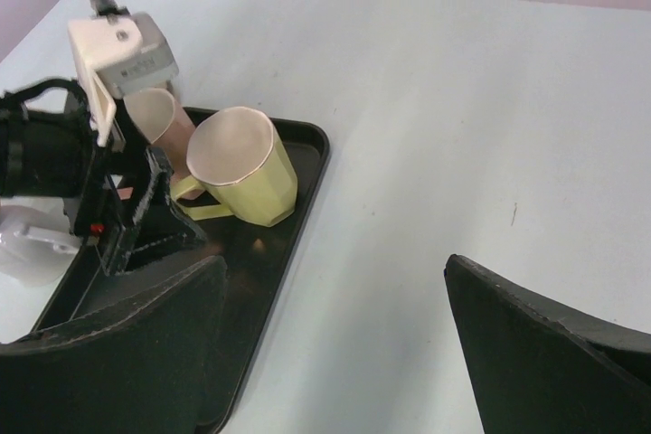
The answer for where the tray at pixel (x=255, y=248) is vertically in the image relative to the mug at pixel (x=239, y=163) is down.
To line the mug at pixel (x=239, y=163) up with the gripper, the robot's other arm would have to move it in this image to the right.
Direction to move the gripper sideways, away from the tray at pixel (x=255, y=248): right.
